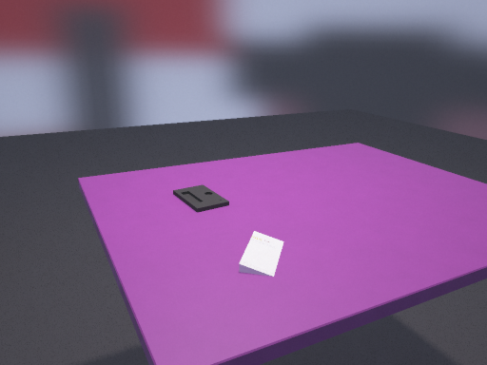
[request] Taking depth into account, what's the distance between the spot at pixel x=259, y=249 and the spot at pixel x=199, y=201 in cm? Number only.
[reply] 28.6
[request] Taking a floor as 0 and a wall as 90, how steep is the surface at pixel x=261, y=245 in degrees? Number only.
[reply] 15
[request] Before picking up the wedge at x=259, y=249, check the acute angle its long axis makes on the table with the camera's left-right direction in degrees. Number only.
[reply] 77
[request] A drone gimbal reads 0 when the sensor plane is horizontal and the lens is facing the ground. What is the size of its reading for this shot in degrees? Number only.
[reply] 71
